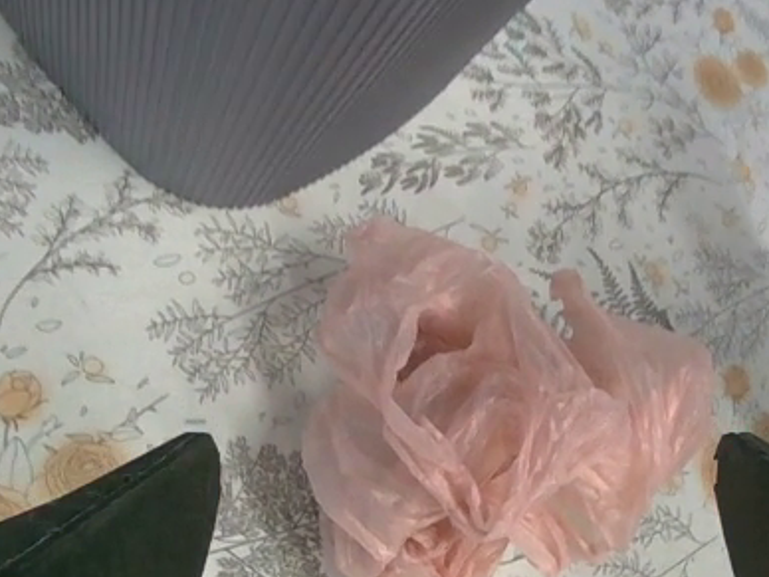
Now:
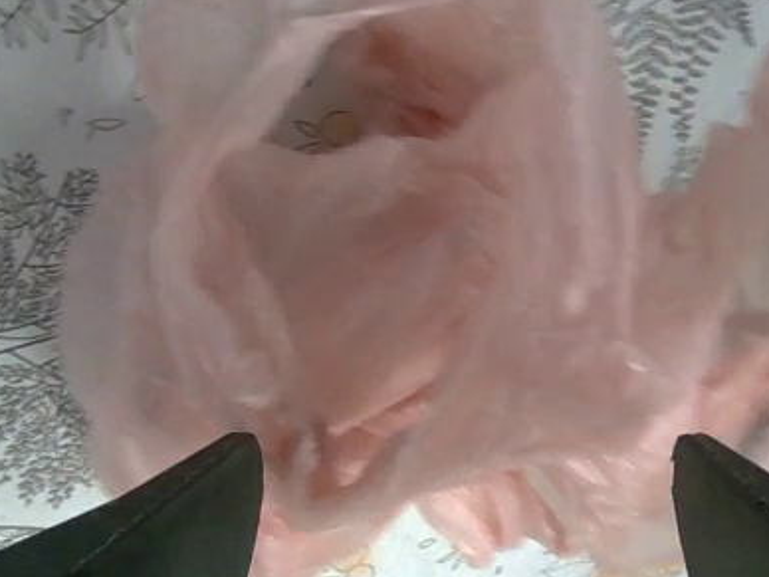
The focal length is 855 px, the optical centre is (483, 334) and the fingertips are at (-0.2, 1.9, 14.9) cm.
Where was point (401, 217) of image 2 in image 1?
[458, 390]
